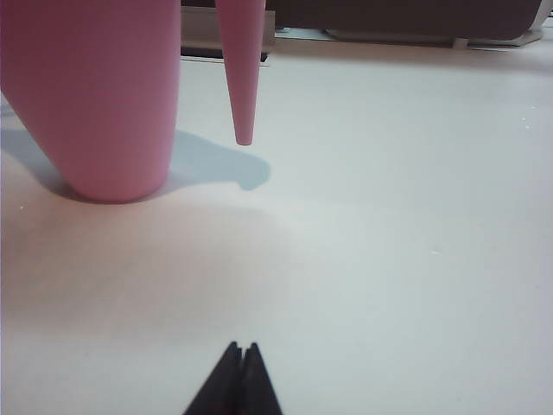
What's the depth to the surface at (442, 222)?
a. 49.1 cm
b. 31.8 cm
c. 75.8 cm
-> b. 31.8 cm
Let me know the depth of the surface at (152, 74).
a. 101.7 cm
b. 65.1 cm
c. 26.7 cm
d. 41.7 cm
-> c. 26.7 cm
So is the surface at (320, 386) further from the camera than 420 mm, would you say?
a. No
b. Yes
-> a. No
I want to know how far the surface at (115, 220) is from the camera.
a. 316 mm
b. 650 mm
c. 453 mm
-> a. 316 mm
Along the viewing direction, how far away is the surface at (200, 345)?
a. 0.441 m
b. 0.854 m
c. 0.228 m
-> c. 0.228 m
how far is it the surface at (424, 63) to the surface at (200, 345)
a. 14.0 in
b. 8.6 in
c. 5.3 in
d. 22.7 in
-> d. 22.7 in
